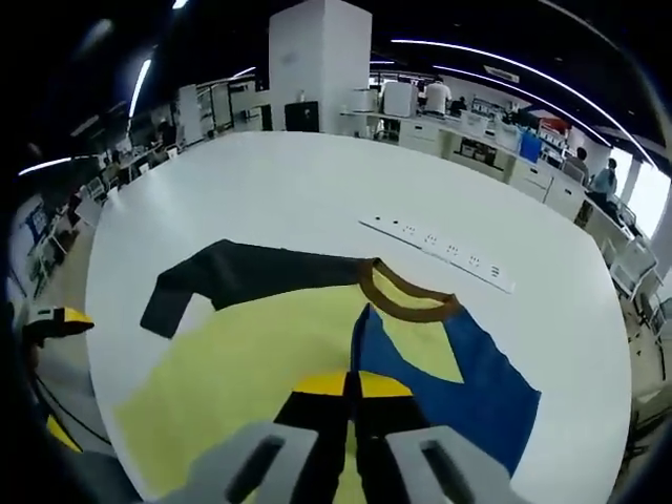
[request] Find the depth of the point at x=284, y=104. (Unit: cm) Round it. Don't use digits.
[reply] two hundred twenty-three centimetres
[request] Measure the straight-line distance from the point at x=284, y=104 to the point at x=392, y=190. (Unit: cm) Round it. Don't use digits.
[reply] two hundred seventy-nine centimetres
[request] What's the depth to the point at x=228, y=368? (Unit: cm) Round it. Don't use digits.
[reply] twenty centimetres
[request] what is distance of the point at x=470, y=285 to the camera
(Unit: cm) Round it. Don't use digits.
[reply] twenty-nine centimetres
